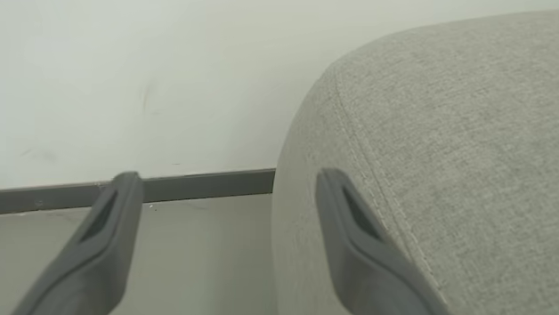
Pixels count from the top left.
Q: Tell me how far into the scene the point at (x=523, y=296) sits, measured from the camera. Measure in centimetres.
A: It's 14.9 cm away.
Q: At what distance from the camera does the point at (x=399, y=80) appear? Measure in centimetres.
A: That's 26.3 cm.
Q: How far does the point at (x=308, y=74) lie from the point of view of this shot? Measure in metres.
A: Its depth is about 0.604 m.
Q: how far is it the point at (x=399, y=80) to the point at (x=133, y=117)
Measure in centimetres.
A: ~44.0 cm
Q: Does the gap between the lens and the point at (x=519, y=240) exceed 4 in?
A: yes
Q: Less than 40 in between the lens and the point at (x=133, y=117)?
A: yes
